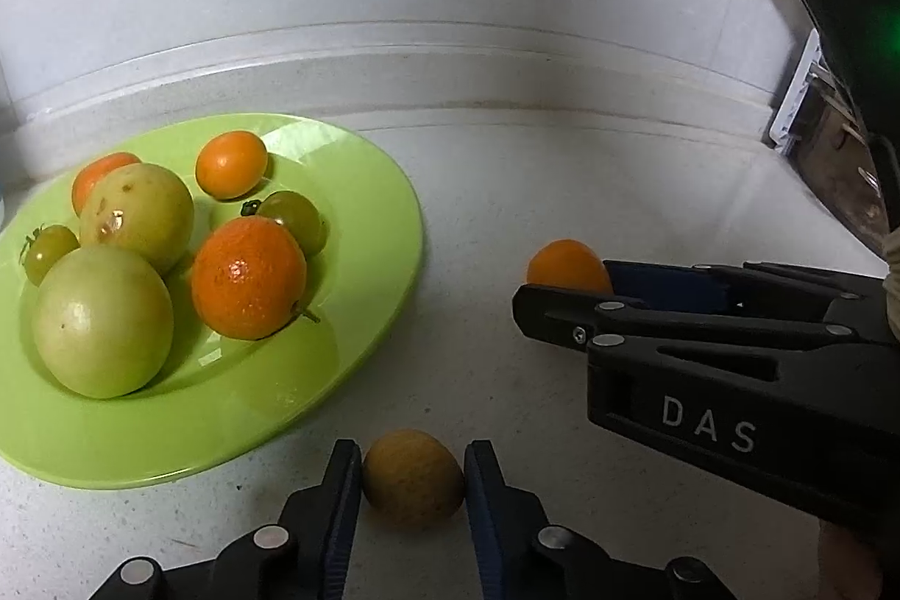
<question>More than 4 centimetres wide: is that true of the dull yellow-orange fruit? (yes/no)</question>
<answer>No</answer>
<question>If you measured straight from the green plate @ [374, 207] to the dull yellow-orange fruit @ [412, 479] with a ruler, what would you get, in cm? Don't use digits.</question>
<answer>Twelve centimetres</answer>
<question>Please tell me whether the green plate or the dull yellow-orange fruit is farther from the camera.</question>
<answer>The green plate</answer>
